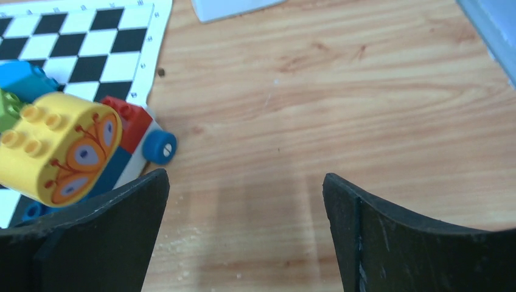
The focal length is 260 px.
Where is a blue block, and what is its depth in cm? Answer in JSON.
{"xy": [25, 81], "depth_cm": 23.7}
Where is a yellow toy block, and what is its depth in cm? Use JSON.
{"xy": [59, 144], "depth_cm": 13.3}
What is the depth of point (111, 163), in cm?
17.2
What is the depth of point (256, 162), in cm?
20.6
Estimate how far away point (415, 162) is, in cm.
19.2
